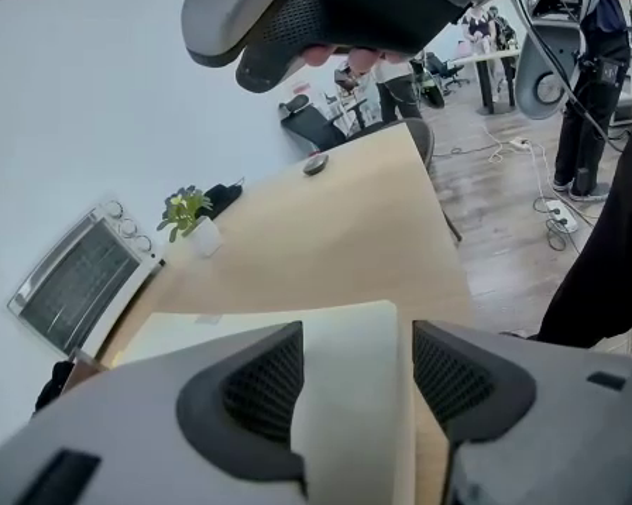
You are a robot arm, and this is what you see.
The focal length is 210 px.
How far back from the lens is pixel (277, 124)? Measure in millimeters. roughly 1756 millimeters
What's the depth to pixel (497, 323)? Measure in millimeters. roughly 650 millimeters
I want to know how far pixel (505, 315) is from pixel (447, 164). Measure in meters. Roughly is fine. roughly 1.39 meters
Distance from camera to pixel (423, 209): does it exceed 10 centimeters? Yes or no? yes
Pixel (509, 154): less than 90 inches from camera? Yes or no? yes
